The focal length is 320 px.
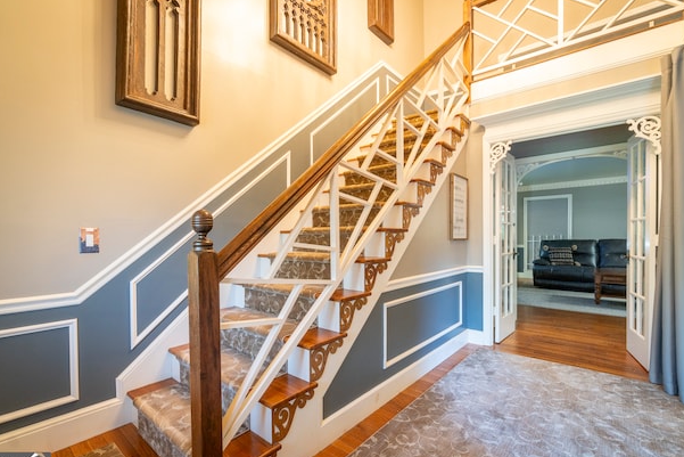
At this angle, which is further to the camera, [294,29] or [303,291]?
[294,29]

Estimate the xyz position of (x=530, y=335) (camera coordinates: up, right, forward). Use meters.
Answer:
(-1.18, 2.08, 3.51)

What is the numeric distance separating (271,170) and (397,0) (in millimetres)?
3082

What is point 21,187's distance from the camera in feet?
4.92

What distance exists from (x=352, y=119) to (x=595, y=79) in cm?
206

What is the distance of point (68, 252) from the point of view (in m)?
1.63

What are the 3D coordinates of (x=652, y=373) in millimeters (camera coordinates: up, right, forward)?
(-1054, 2259, 2317)

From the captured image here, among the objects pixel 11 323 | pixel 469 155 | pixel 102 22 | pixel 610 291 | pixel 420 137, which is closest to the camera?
pixel 11 323

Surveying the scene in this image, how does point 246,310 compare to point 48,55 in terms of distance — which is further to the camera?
point 246,310

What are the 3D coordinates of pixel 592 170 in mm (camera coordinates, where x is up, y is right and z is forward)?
(1261, 5459, 7016)

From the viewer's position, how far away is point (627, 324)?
121 inches

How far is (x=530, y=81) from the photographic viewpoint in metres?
2.81

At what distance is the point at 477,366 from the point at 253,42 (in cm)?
315

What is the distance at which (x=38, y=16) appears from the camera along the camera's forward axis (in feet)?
5.08

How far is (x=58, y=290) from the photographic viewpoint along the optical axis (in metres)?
1.59

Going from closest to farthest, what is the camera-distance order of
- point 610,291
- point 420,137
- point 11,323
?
point 11,323 → point 420,137 → point 610,291

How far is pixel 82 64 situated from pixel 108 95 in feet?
0.54

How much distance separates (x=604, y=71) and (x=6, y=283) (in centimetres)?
399

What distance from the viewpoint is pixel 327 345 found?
1.61 meters

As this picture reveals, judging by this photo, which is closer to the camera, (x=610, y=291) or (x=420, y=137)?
(x=420, y=137)

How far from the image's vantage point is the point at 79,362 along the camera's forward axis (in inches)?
64.3

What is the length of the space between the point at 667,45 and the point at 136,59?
136 inches

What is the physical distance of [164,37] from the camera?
190 cm
